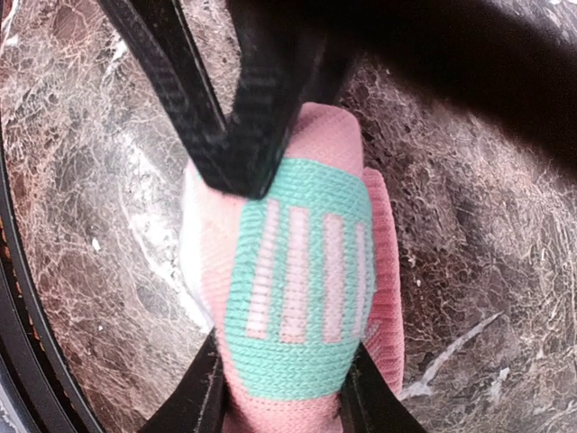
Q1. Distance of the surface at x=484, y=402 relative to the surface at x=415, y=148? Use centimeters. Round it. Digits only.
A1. 12

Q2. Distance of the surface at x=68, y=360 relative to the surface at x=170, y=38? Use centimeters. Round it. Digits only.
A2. 13

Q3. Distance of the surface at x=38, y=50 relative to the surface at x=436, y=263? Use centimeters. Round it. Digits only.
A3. 22

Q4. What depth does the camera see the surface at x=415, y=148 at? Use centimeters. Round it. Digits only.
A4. 11

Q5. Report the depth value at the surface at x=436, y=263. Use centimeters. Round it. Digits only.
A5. 11

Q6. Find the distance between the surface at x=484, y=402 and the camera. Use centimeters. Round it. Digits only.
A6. 10

